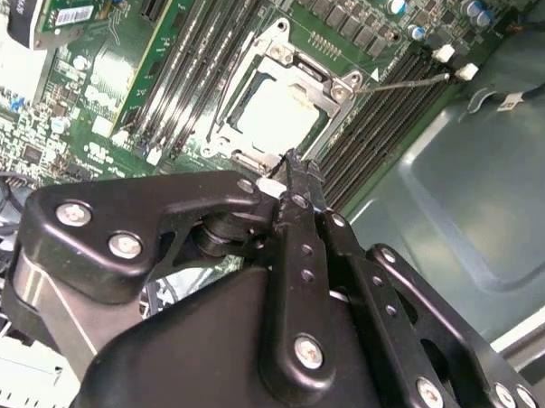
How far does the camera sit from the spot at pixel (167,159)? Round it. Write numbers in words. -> Nine inches.
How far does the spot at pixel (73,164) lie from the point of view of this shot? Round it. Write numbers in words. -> Ten inches.
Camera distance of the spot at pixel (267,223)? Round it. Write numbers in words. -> Four inches.
